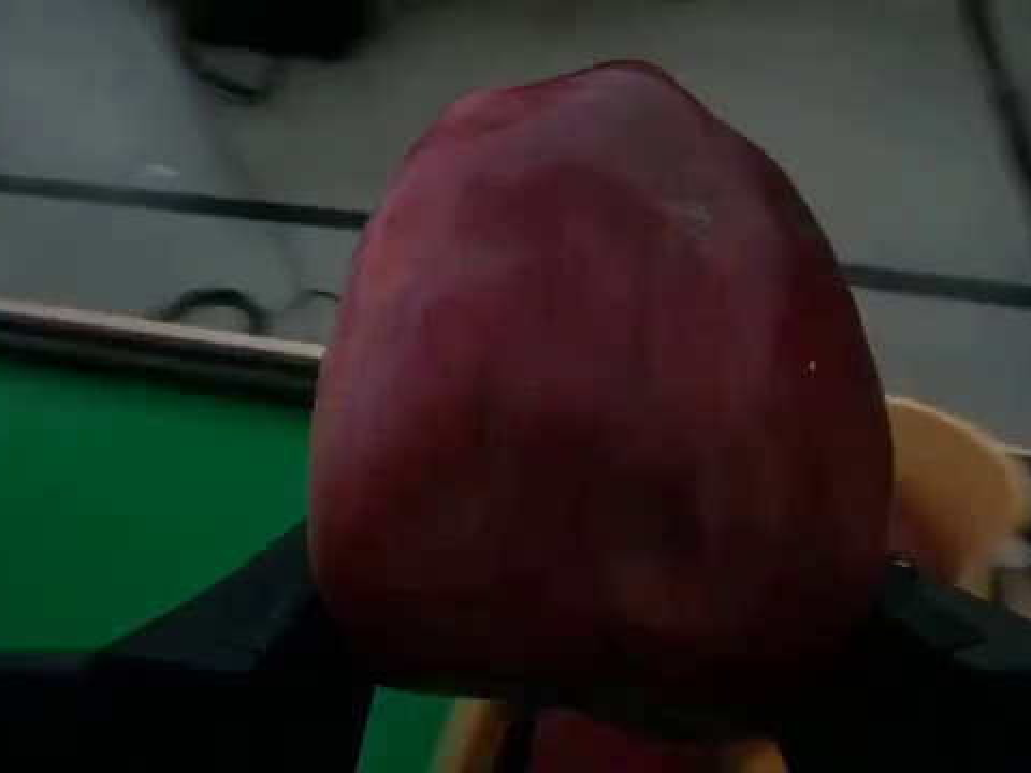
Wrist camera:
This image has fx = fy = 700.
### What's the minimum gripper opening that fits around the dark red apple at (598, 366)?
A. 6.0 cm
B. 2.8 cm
A.

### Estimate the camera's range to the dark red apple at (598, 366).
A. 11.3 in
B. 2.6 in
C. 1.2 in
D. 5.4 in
B.

